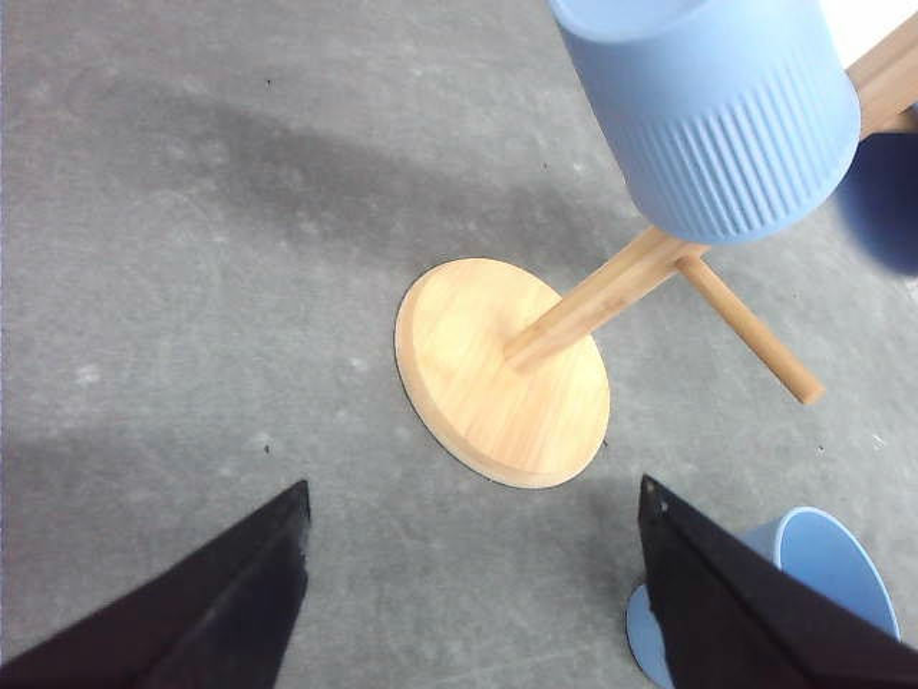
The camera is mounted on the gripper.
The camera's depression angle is 47°.
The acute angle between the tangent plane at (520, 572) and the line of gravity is 90°.
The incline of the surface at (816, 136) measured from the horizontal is 52°.
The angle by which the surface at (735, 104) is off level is 78°.
